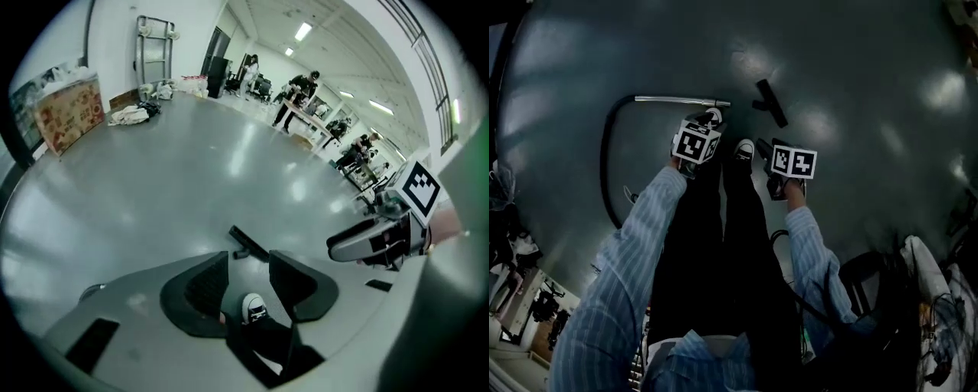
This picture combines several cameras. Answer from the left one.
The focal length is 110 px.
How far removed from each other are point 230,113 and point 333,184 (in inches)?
82.14

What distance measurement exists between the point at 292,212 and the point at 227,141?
92.3 centimetres

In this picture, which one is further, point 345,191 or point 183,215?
point 345,191

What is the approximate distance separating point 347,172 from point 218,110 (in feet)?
10.178

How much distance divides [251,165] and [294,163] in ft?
2.486

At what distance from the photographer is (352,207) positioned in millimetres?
1566

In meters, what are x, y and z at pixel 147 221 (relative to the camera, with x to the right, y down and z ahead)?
(-0.492, 0.115, 0.456)

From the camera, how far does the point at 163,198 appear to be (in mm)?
552

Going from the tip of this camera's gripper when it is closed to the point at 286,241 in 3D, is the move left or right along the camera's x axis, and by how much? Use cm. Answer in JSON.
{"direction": "right", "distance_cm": 24.6}

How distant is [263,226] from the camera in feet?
2.345

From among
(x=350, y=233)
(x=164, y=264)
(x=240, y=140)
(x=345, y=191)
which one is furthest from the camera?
(x=345, y=191)

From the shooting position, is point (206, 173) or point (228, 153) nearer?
point (206, 173)

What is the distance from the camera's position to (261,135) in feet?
5.052

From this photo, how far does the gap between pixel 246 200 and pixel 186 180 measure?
1.352 feet

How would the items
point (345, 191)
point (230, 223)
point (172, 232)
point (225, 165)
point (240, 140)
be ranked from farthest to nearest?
point (345, 191) > point (240, 140) > point (225, 165) > point (230, 223) > point (172, 232)

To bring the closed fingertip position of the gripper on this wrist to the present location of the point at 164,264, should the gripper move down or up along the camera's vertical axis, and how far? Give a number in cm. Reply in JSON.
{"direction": "down", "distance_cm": 23.3}

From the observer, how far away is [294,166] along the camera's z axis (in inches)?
54.21

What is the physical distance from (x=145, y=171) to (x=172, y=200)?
298 mm

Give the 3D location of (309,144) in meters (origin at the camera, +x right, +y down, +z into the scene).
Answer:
(1.358, -1.193, 2.252)

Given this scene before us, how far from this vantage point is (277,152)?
140.2 centimetres

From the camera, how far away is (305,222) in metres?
0.883

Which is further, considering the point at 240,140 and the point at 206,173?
the point at 240,140

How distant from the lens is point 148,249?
39.6 centimetres

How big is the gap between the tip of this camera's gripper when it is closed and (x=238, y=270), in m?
0.502

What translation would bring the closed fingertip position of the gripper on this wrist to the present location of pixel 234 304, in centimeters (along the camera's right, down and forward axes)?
(-6.6, 43.0, 30.1)

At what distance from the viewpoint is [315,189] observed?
1.276m

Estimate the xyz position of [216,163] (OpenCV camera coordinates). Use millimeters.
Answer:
(-248, -270, 861)
